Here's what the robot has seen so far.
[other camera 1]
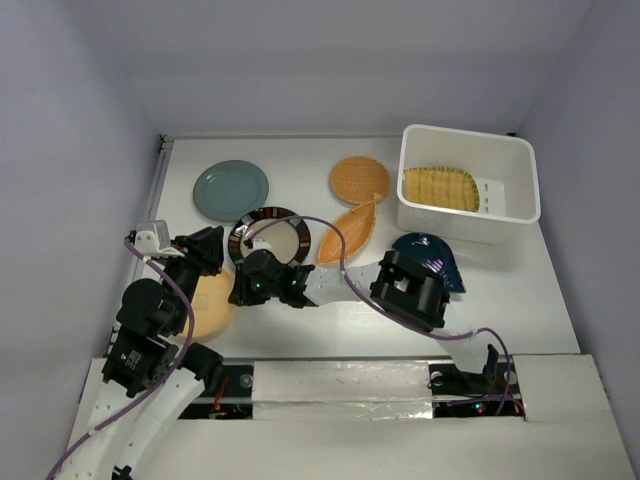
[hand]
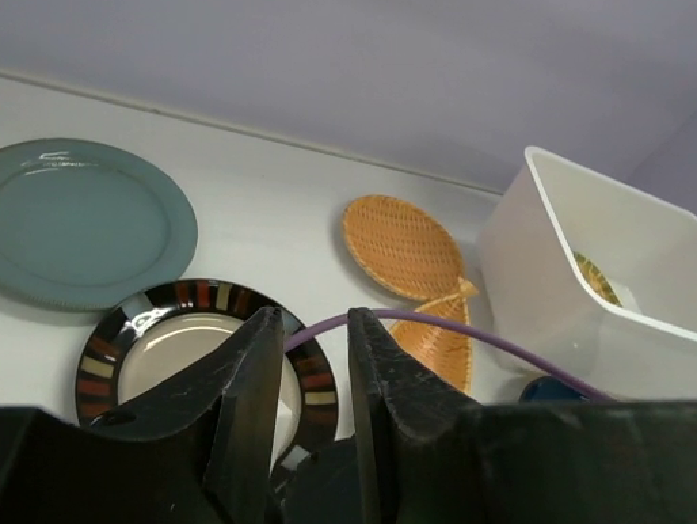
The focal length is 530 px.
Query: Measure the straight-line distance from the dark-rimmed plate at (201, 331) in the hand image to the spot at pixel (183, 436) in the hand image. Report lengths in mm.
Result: 440 millimetres
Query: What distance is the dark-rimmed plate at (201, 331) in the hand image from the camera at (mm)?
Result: 483 millimetres
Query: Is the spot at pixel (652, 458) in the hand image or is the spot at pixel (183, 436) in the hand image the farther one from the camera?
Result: The spot at pixel (183, 436) in the hand image
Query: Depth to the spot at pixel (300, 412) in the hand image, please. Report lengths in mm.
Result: 473 millimetres
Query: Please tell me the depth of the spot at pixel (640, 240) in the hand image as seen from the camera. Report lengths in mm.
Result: 796 millimetres
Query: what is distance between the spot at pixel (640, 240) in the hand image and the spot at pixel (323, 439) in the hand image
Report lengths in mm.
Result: 598 millimetres
